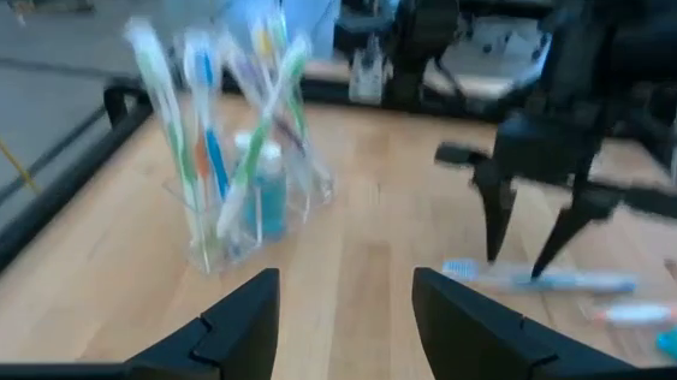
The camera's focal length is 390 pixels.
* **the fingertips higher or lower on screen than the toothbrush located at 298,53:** lower
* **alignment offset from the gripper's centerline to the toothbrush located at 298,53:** 1 inch to the left / 3 inches up
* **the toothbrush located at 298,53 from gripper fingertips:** 10 inches
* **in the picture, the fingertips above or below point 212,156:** below
